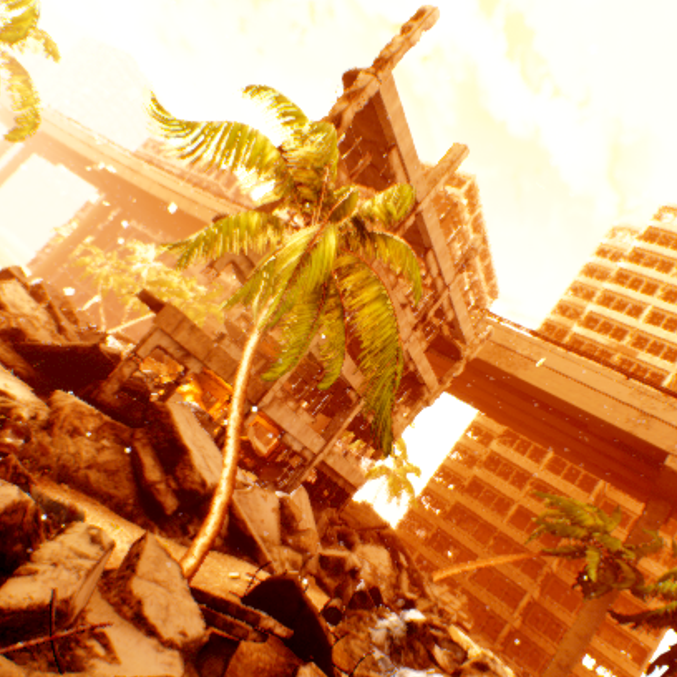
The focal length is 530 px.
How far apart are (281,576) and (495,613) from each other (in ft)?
132

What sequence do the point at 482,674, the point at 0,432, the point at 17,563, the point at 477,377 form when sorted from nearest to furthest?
the point at 17,563 → the point at 0,432 → the point at 482,674 → the point at 477,377

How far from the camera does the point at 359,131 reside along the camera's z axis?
18.6m

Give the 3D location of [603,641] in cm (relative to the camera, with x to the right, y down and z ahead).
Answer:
(2502, 2860, 4688)

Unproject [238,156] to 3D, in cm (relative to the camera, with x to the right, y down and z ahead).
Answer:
(-157, -284, 877)

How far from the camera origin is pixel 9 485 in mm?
4950

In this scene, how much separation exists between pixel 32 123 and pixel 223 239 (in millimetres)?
18164

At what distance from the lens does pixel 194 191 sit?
59846 millimetres

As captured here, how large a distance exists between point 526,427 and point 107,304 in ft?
205

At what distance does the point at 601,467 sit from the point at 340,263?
37.0 meters

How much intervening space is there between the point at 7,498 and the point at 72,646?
191 centimetres

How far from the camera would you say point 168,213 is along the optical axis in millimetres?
66254

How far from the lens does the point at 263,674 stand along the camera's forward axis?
8861 millimetres

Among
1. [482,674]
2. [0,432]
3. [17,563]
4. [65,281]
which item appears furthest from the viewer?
[65,281]

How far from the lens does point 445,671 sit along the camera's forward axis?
13485 millimetres

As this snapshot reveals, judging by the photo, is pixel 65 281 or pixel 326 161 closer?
pixel 326 161

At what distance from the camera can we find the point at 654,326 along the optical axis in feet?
167

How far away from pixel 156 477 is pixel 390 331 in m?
6.75

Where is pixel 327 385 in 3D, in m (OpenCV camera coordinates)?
(-0.19, 0.93, 10.19)

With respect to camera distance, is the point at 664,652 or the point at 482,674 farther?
the point at 664,652

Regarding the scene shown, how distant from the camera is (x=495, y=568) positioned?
44.8 meters

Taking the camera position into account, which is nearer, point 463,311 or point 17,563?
point 17,563

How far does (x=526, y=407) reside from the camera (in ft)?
125
